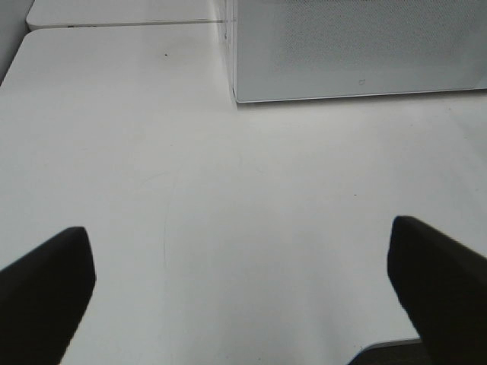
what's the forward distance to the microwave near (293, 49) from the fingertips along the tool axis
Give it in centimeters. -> 41.3 cm
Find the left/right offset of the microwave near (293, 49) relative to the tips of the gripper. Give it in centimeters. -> 7.3 cm to the right
